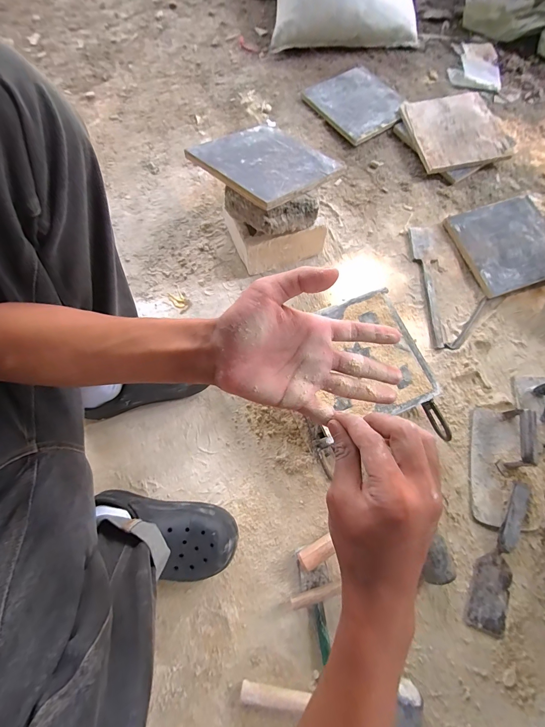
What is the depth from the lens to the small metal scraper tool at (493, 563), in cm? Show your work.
Edges: (517, 482), (486, 634)
Physical span across the view ≈ 28.7 cm
Apparent span = √((517 - 486)² + (634 - 482)²) = 155 px
Focal length ≈ 310 px
Depth = focal length × physical span / apparent span = 310 × 28.7 / 155 = 57.4 cm
